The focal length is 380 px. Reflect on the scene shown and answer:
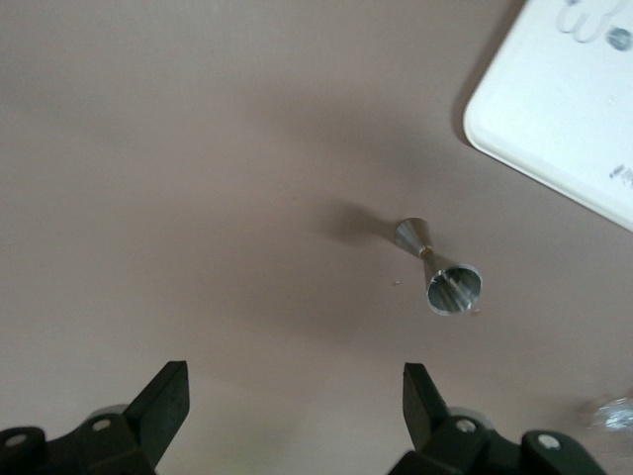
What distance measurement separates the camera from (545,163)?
0.400 m

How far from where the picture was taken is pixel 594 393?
0.564 metres

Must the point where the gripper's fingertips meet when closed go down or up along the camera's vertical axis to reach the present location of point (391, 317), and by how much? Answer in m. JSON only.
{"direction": "down", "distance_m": 0.030}

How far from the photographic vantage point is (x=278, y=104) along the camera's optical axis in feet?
1.167

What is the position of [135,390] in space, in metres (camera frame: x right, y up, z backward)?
(-0.235, -0.189, -0.485)

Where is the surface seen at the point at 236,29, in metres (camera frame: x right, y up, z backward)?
(-0.071, 0.182, -0.326)

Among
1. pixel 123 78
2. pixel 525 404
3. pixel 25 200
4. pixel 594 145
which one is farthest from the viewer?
pixel 525 404

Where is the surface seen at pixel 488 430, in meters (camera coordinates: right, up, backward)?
(0.046, -0.051, -0.103)

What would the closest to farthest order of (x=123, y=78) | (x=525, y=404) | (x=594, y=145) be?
(x=123, y=78), (x=594, y=145), (x=525, y=404)

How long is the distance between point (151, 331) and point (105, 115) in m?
0.243

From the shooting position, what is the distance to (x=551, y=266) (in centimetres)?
46.0

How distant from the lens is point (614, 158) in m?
0.405

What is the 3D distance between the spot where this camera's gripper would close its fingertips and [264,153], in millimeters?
260

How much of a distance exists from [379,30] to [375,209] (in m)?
0.169

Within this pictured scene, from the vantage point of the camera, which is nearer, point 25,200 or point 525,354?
point 25,200

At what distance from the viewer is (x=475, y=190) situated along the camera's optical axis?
0.409 metres

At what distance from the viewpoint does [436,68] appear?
35.4 cm

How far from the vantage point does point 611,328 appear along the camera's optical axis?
20.10 inches

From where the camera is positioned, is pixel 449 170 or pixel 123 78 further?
pixel 449 170

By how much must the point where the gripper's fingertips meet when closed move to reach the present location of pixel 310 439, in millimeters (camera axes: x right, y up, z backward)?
(-4, -225, -388)

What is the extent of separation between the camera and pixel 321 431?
1.797 feet

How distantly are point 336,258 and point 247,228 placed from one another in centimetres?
10.4

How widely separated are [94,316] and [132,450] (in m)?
0.407

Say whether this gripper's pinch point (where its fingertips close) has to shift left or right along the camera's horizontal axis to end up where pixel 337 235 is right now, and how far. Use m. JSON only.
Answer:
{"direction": "right", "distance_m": 0.030}

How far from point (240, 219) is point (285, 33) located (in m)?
0.180

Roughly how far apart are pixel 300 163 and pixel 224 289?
0.167 meters

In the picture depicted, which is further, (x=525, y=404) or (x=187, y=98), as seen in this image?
(x=525, y=404)
